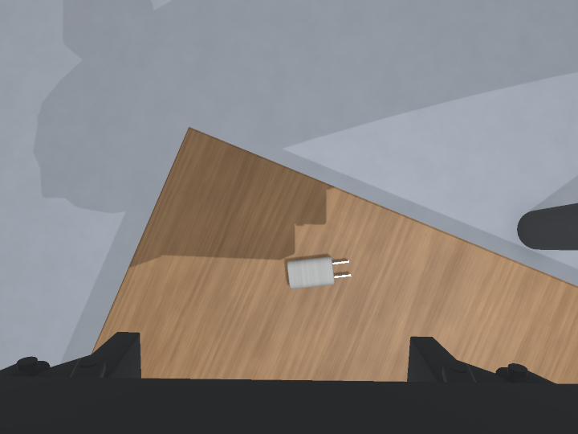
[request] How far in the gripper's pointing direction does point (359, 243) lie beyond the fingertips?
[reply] 30.7 centimeters
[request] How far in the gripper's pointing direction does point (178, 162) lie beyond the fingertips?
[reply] 34.5 centimeters
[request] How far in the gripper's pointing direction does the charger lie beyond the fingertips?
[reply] 28.6 centimeters
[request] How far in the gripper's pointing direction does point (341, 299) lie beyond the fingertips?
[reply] 29.7 centimeters
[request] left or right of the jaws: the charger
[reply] right
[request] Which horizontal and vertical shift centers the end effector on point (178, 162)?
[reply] left: 10.1 centimeters, then up: 4.0 centimeters
